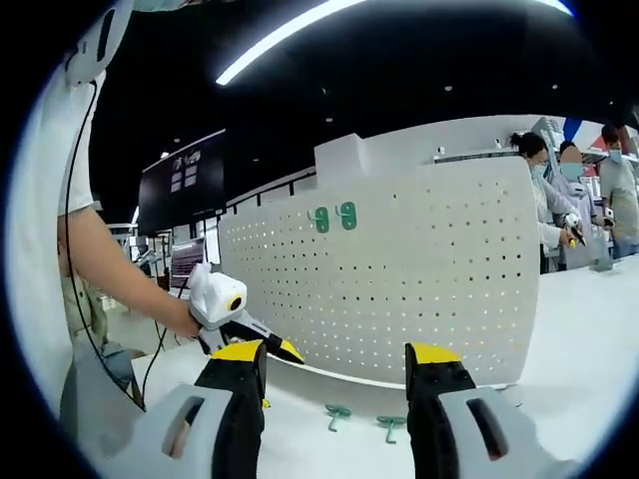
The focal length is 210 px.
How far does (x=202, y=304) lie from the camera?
229 millimetres

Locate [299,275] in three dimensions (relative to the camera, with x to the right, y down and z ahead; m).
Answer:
(-0.063, 0.060, 0.402)

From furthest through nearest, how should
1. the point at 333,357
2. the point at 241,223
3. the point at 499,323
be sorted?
the point at 241,223 → the point at 333,357 → the point at 499,323

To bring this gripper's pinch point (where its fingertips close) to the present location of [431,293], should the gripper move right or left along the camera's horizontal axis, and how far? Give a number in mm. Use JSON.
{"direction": "right", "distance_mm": 135}

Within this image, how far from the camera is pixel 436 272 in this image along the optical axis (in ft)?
0.900

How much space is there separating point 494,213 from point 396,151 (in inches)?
110.59

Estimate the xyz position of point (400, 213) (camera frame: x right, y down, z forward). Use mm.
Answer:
(101, -46, 296)

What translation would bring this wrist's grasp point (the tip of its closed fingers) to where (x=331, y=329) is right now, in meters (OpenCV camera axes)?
(-0.010, 0.103, 0.244)

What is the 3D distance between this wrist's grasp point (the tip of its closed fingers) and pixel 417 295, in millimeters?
201

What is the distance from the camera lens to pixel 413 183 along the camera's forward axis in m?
0.282

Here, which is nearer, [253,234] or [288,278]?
[288,278]

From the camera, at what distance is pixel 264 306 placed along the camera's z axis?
1.531ft

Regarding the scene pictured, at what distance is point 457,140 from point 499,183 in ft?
8.966

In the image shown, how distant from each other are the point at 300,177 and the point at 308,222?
3.750 meters

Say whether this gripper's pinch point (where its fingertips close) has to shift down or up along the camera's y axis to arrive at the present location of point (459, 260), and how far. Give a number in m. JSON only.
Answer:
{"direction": "up", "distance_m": 0.033}

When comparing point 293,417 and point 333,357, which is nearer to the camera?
point 293,417

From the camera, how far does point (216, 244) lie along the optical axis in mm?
4956

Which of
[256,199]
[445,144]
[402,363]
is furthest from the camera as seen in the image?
[256,199]

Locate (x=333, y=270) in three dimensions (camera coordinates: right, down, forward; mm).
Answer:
(4, 45, 361)

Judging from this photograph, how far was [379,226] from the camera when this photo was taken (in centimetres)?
31.4

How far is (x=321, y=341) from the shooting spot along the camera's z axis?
38.6 cm

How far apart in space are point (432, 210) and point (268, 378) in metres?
0.449

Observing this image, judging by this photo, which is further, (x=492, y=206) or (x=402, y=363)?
(x=402, y=363)

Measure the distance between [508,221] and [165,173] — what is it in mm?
1154

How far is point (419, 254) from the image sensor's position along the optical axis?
28.6 cm

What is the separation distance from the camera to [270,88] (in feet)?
6.252

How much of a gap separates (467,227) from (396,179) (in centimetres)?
12.6
